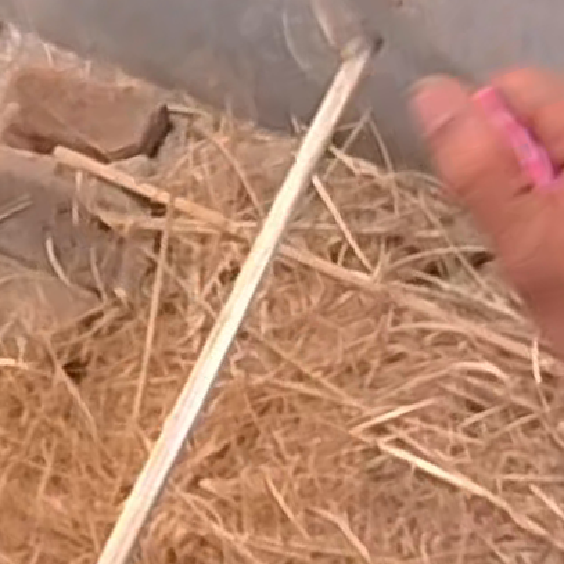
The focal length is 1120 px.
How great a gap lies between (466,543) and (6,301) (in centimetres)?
45.6

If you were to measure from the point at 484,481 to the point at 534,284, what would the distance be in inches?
25.43

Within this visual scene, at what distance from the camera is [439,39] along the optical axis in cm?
102.5

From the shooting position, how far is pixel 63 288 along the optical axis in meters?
1.025

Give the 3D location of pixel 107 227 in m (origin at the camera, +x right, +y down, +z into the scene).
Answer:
(-0.168, -0.052, 1.069)

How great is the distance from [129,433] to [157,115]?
388mm

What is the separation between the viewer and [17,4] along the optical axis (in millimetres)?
1296

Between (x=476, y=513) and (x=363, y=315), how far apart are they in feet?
0.715

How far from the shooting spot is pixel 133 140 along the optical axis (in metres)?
1.193

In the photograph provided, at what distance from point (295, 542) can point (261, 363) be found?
0.602 ft

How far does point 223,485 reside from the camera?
3.022 ft

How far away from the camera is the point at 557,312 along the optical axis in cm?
32.5

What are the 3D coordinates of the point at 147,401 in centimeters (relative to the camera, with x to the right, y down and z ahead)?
(-12.1, 10.7, 100.1)

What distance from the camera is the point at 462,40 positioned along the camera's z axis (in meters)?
1.014

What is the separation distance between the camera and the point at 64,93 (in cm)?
120.7

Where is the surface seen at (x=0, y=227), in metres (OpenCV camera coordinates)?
(-0.273, -0.053, 1.077)

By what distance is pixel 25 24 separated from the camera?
131.0 centimetres
